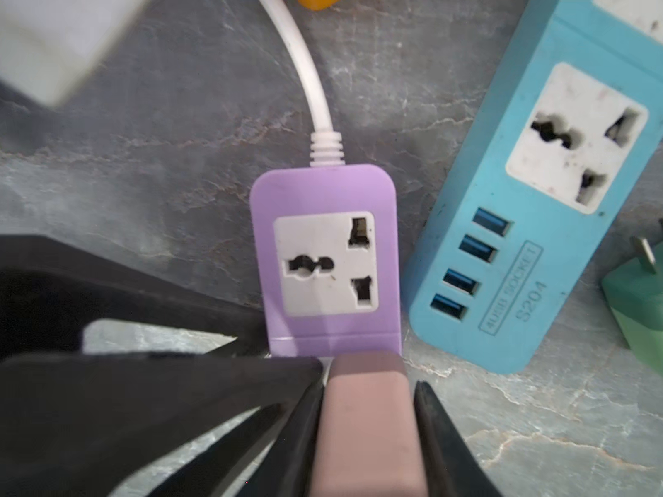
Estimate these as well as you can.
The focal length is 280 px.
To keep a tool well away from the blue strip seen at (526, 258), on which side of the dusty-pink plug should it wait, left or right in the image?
left
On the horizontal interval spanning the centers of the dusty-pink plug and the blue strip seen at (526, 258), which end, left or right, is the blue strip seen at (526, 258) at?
right
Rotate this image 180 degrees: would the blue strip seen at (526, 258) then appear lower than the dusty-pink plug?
yes
